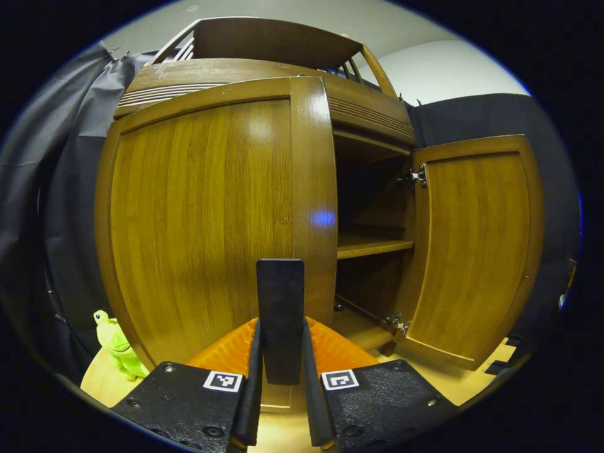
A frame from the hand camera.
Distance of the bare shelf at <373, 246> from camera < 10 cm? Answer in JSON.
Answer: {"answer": false}
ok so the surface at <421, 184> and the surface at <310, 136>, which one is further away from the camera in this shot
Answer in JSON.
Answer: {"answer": "surface at <421, 184>"}
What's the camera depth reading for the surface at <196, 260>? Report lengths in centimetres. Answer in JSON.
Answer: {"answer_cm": 13.4}
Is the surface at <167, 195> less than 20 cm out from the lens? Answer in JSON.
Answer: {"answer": true}
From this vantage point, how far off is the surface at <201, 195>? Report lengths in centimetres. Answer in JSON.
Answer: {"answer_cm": 13.4}
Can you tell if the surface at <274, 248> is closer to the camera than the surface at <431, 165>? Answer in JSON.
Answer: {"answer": true}
